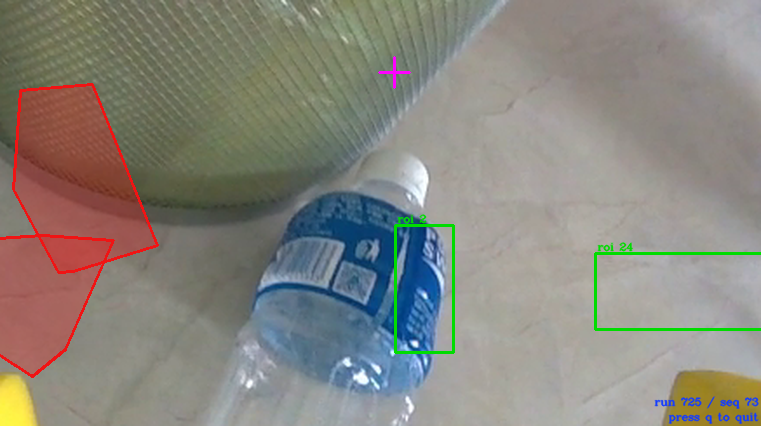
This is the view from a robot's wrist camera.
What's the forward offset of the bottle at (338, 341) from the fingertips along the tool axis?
The bottle at (338, 341): 9.9 cm.
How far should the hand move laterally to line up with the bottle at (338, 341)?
0.2 cm to the left, approximately.
